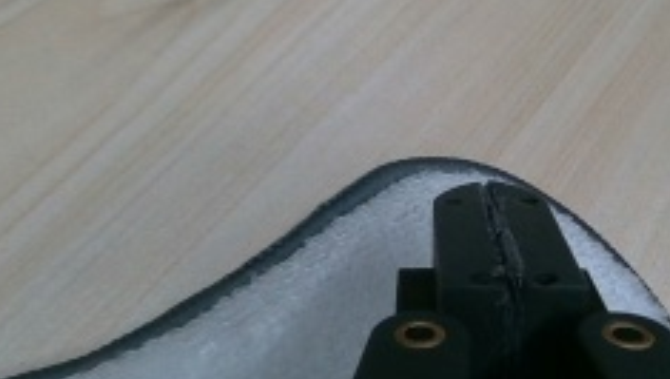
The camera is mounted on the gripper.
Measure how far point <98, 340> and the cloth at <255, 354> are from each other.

That's roughly 4.1 cm.

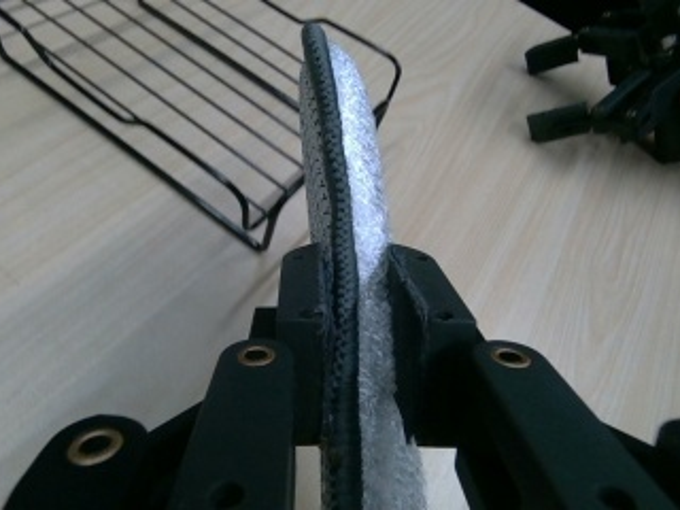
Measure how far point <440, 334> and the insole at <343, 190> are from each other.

That's roughly 4.5 cm.

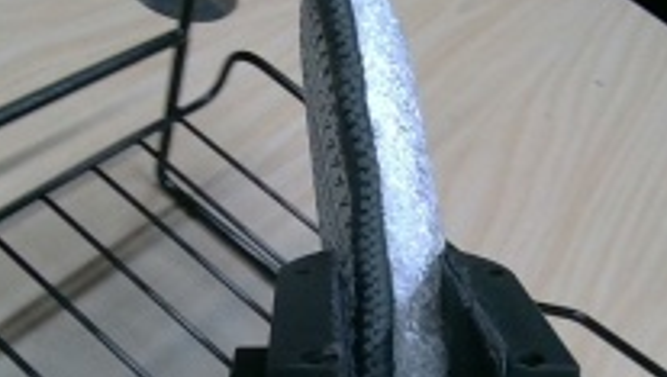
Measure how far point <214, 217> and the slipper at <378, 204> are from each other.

That's roughly 14.4 cm.

